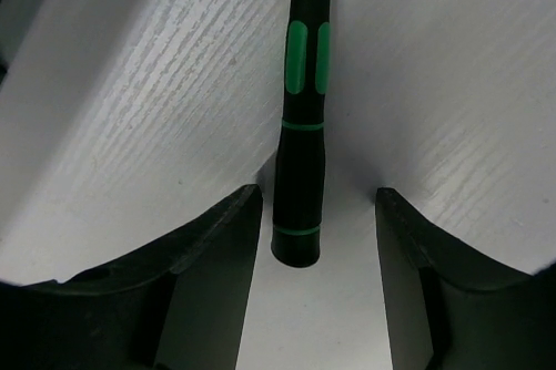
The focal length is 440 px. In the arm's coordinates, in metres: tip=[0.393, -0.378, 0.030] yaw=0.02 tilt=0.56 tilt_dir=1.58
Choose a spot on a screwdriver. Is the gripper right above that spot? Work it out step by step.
Screwdriver: pixel (301, 145)
Spot straight below the gripper: (316, 195)
Error right in the picture: about -0.004 m
Error up in the picture: about 0.021 m
Picture right, in the arm's axes = (cos(yaw), sin(yaw)) = (cos(0.02), sin(0.02)) = (1.000, 0.020)
Picture up, in the arm's axes = (-sin(yaw), cos(yaw)) = (-0.020, 1.000)
Move = error right * picture right + error up * picture up = -0.004 * (1.000, 0.020) + 0.021 * (-0.020, 1.000) = (-0.004, 0.021) m
Target = tip + move = (0.393, -0.378) + (-0.004, 0.021) = (0.389, -0.357) m
Distance to move = sqrt((-0.004)^2 + 0.021^2) = 0.021 m
Lined up (within 0.02 m)? 0.021 >= 0.02, so no
